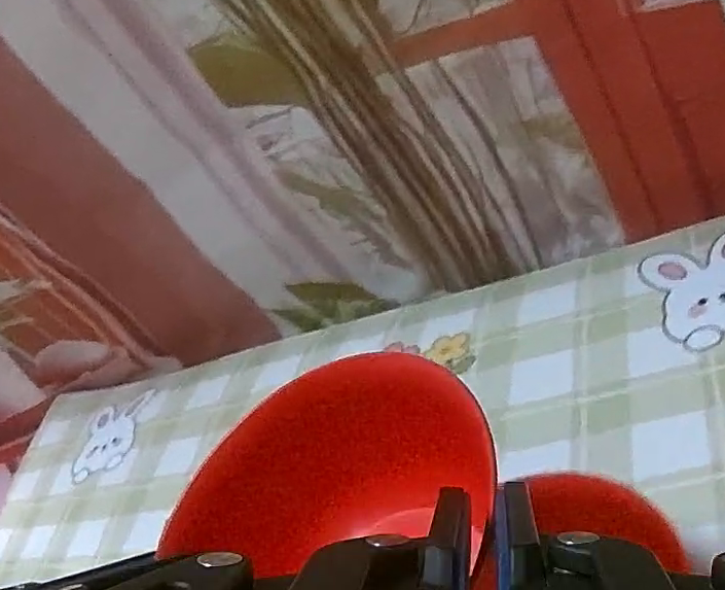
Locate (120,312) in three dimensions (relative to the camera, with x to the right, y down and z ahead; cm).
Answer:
(-20.7, 1.4, 63.8)

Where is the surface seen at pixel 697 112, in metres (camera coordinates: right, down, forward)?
(0.192, -0.108, 0.412)

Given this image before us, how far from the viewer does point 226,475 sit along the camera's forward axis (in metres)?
0.226

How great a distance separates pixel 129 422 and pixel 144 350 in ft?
0.282

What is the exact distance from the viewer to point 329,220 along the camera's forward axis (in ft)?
1.760

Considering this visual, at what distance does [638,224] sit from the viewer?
48.0cm

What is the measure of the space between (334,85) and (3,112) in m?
0.236

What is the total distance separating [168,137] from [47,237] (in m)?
0.152

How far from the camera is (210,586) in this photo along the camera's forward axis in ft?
0.271

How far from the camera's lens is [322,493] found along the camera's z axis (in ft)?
0.745

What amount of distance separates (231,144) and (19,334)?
31.5 centimetres

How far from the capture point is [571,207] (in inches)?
19.14

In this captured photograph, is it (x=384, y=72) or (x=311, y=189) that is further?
(x=311, y=189)

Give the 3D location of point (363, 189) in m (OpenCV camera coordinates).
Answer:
(0.000, -0.069, 0.510)

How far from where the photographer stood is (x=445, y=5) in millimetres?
406

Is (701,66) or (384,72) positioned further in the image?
(384,72)

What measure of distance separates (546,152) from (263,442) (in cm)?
29.9

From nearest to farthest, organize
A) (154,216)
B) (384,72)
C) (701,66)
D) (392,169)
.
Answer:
(701,66), (384,72), (392,169), (154,216)

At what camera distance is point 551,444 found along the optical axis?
363mm

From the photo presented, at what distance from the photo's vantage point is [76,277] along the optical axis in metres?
0.608

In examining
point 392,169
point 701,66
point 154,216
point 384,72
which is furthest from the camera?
point 154,216

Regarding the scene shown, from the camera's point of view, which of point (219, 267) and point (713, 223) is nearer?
point (713, 223)

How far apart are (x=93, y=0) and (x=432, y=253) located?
0.943 ft
